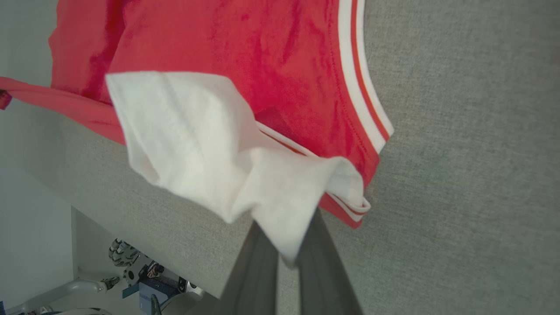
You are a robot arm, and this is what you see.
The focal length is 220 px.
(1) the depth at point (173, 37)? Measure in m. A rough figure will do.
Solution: 0.19m
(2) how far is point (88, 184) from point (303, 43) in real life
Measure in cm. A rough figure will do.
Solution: 33cm
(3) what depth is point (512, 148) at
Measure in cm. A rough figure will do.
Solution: 11cm
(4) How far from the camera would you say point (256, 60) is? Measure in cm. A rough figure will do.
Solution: 16cm
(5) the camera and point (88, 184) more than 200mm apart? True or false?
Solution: true
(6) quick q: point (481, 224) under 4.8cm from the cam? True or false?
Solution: false
